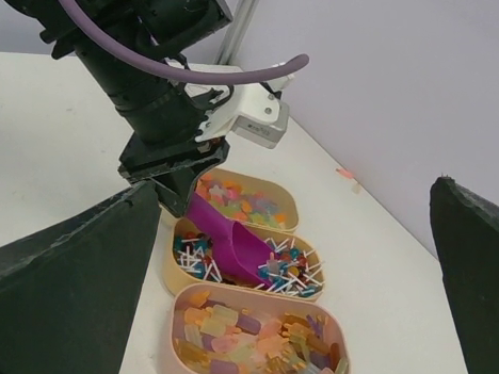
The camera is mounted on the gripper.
The side of the gripper that the magenta plastic scoop is on is the left.
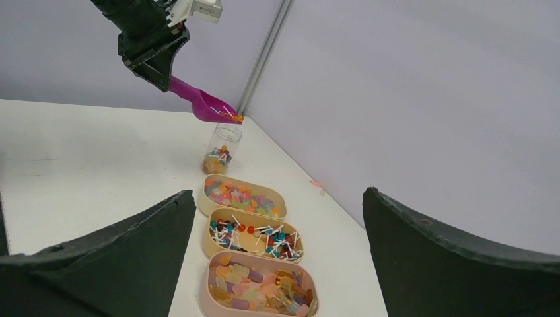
The side of the gripper that the magenta plastic scoop is on is the left.
